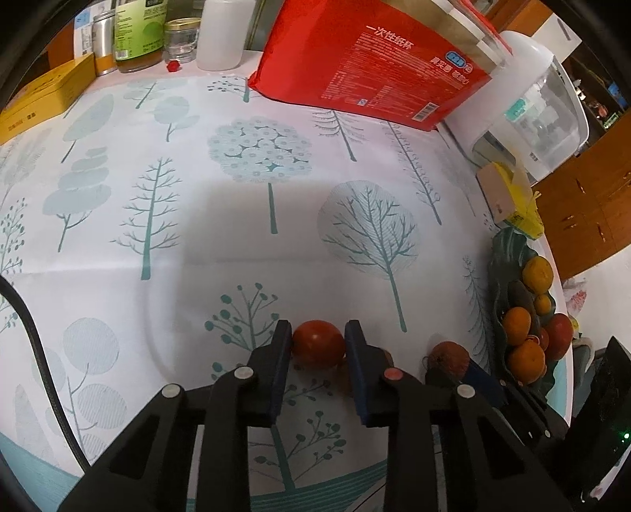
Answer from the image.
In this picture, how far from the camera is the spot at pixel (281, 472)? about 99 mm
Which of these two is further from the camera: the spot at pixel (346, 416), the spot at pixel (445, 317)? the spot at pixel (445, 317)
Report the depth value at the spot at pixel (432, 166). about 264 mm
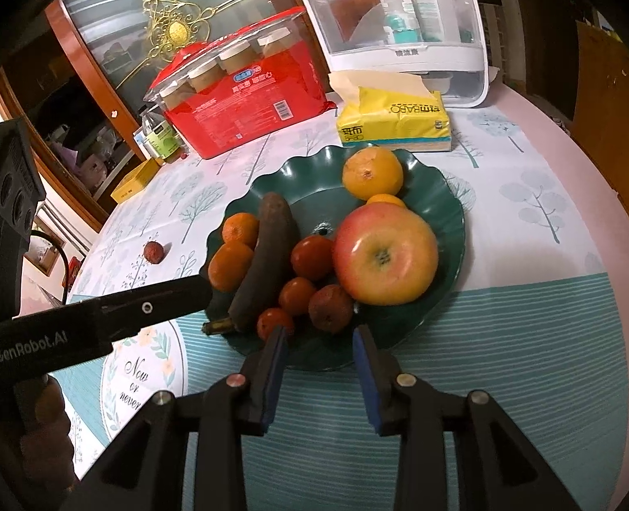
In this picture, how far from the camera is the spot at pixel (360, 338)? about 104 mm
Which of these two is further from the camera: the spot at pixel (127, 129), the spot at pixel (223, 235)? the spot at pixel (127, 129)
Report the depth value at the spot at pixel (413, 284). about 131 mm
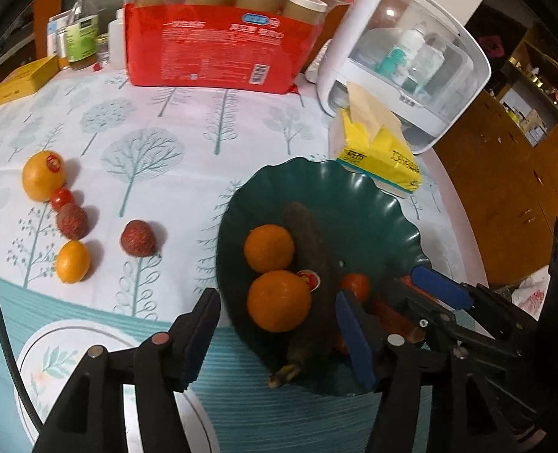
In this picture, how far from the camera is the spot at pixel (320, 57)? about 390 mm
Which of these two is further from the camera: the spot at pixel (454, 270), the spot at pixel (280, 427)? the spot at pixel (454, 270)
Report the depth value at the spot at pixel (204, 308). about 96 mm
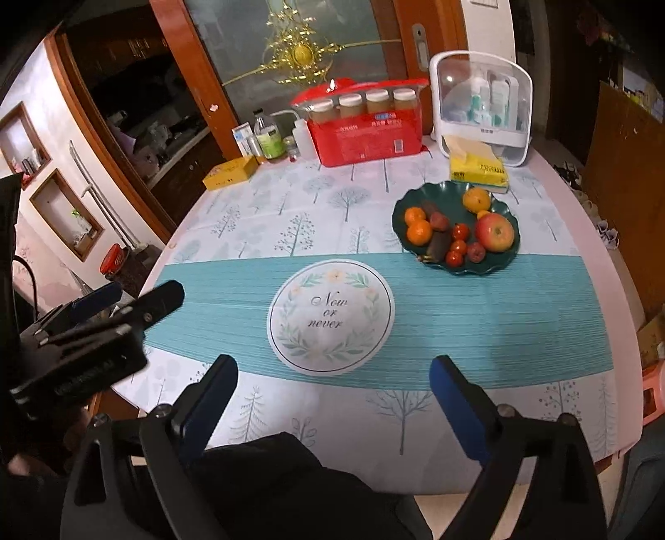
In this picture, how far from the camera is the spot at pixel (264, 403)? about 328 mm
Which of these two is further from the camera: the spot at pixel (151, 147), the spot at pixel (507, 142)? the spot at pixel (151, 147)
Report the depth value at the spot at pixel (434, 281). about 377 mm
